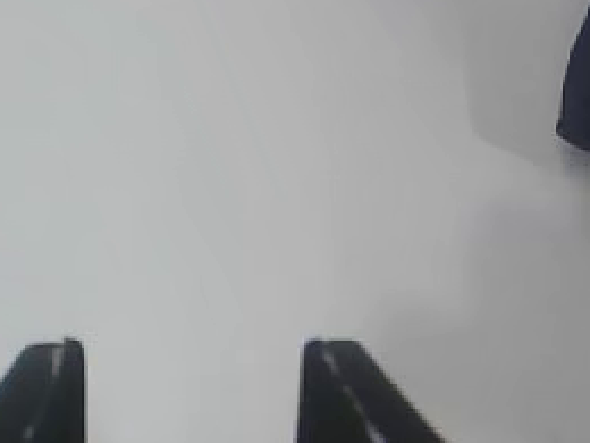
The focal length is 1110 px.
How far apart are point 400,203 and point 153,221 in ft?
0.272

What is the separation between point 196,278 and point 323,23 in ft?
0.396

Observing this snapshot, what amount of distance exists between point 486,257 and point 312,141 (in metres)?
0.071

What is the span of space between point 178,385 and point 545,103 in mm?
166

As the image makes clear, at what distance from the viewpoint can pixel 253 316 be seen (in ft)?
1.161

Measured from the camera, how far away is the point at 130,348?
0.345 metres

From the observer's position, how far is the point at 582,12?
1.407ft

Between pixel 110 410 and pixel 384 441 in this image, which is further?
pixel 110 410

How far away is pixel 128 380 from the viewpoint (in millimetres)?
340

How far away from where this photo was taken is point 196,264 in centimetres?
36.3

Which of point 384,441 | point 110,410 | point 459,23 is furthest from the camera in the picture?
point 459,23

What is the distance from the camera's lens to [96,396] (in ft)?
1.104

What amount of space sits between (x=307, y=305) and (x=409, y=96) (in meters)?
0.093

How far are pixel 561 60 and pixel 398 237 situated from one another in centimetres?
10.0

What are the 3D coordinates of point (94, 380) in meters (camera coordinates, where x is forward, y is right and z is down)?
(0.339, -0.061, 0.048)

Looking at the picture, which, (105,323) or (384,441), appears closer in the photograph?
(384,441)

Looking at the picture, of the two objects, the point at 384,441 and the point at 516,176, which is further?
the point at 516,176

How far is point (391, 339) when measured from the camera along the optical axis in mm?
353

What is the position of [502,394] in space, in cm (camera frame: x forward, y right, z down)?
(34.6, 6.0, 5.0)

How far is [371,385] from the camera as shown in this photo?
0.355ft

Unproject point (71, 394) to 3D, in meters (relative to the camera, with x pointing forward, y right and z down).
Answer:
(0.105, -0.021, 0.016)

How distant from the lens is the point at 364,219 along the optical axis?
376 millimetres

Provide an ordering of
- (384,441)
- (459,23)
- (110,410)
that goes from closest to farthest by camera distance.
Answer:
(384,441) → (110,410) → (459,23)
